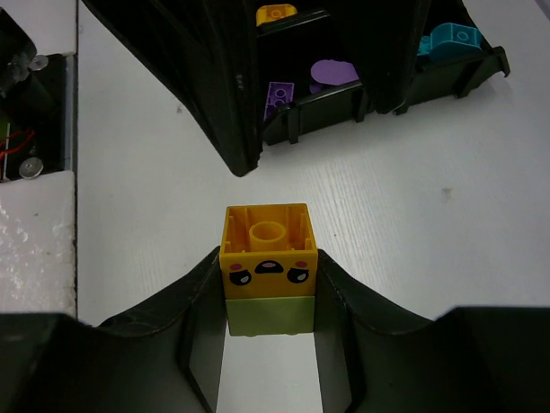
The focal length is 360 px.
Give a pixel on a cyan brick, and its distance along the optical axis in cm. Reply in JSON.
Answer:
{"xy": [447, 38], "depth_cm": 42.5}

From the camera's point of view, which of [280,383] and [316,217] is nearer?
[280,383]

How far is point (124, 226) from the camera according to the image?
412 mm

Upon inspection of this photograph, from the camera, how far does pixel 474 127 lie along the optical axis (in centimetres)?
45.6

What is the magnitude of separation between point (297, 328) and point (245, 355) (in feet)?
0.820

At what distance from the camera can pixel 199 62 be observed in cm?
10.1

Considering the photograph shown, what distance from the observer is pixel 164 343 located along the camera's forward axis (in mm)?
60

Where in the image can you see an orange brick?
(276,13)

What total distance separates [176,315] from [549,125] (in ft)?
1.795

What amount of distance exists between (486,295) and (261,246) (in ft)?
1.153

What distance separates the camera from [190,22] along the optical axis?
0.093 m

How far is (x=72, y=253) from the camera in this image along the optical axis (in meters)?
0.401

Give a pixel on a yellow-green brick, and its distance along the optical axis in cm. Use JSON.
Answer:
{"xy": [270, 313], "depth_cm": 12.8}

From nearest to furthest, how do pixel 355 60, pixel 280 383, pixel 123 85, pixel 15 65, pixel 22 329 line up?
pixel 22 329 < pixel 355 60 < pixel 280 383 < pixel 15 65 < pixel 123 85

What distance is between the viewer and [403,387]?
2.05 inches

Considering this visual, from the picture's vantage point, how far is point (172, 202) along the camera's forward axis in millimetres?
423

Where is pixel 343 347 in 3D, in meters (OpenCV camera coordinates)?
(0.015, 0.030, 0.076)

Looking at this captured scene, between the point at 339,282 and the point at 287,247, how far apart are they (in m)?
0.031

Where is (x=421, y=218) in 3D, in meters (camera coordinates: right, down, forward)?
(0.169, 0.013, 0.410)

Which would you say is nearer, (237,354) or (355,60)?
(355,60)
